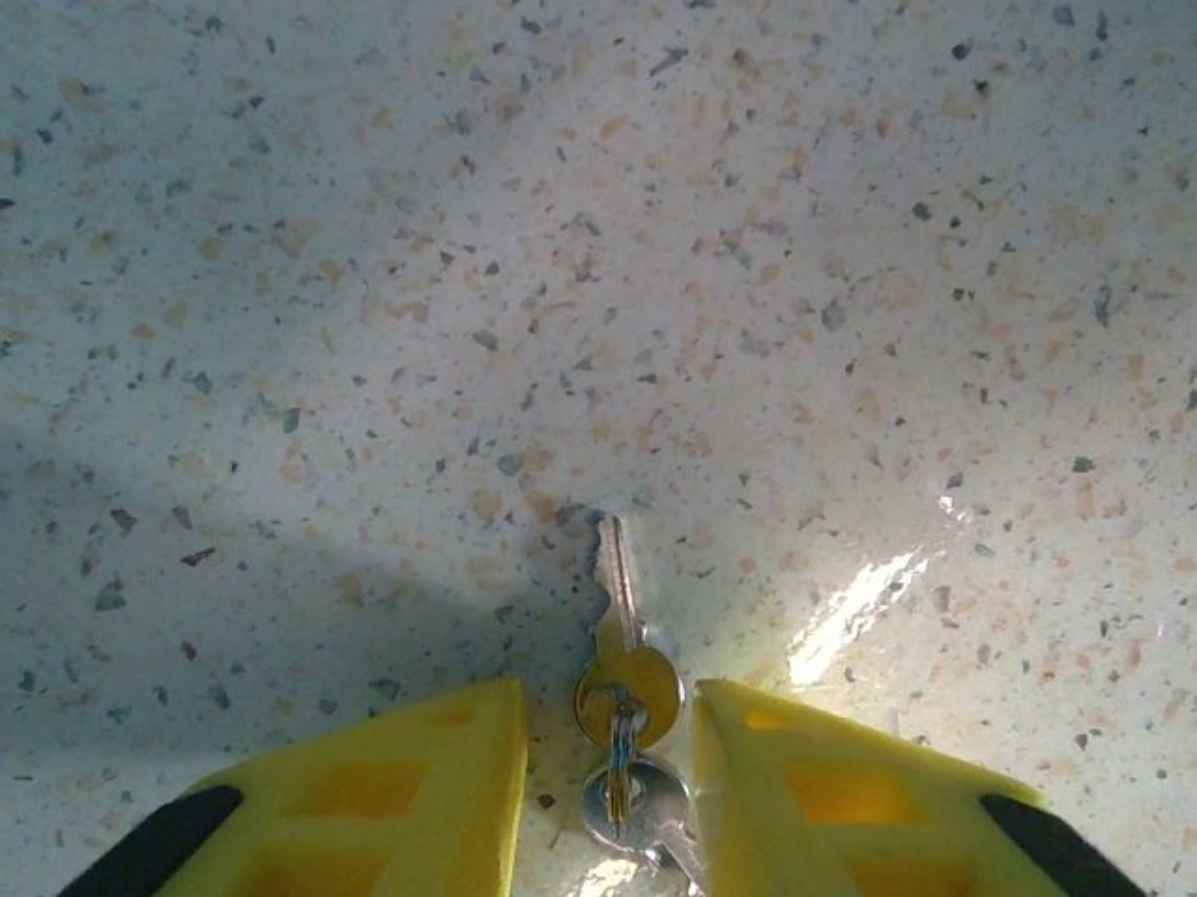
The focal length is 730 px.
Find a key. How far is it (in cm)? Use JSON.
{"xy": [655, 832], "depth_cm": 9.6}
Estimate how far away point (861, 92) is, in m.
0.09
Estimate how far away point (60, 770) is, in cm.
9.1
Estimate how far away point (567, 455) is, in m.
0.09
